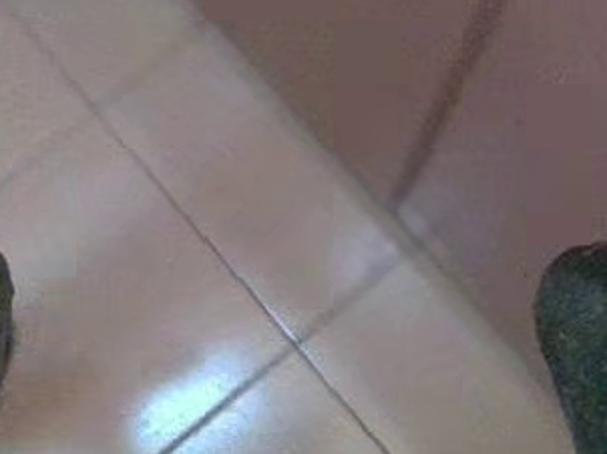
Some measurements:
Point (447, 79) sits 0.444 metres from the camera.
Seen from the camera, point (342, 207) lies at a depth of 0.749 metres.
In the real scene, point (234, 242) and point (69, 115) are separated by 0.207 metres, point to point.
